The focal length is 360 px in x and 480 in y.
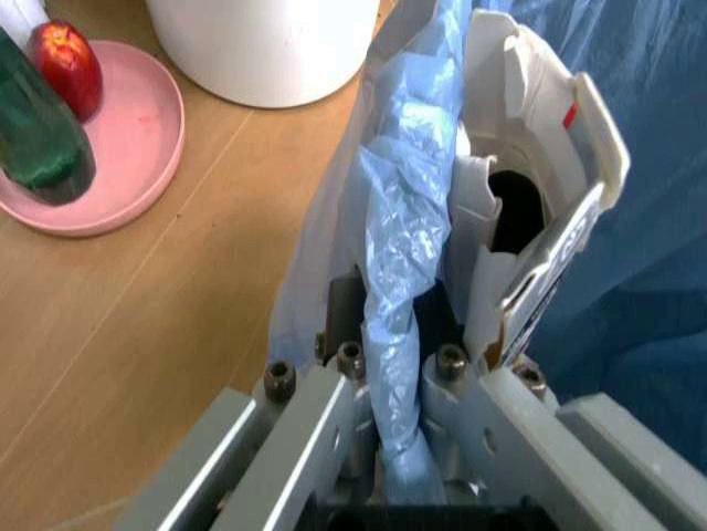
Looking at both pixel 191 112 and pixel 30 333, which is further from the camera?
pixel 191 112

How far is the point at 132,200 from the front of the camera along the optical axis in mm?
405

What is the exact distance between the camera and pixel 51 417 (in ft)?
1.087

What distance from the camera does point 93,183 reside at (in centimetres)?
40.8

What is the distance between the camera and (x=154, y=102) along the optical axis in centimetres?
44.8

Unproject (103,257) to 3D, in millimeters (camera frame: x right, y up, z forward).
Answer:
(-275, 7, 389)

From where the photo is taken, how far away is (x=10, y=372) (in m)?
0.337

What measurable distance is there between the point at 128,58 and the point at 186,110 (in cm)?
8.0

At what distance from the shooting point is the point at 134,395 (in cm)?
35.0

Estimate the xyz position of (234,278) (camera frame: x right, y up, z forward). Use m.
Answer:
(-0.134, -0.010, 0.407)

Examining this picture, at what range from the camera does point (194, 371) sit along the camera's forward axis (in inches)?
14.46

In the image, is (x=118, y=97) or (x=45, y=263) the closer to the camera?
(x=45, y=263)

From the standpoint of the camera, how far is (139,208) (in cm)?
39.4

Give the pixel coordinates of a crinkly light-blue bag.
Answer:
[402, 221]

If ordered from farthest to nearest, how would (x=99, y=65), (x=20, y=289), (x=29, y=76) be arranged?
(x=99, y=65) > (x=20, y=289) > (x=29, y=76)

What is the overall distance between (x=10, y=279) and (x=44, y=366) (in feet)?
0.281

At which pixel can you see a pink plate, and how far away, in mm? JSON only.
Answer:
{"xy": [138, 145], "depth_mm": 432}

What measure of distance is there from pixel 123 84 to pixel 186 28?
0.343 ft

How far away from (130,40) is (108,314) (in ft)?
1.011
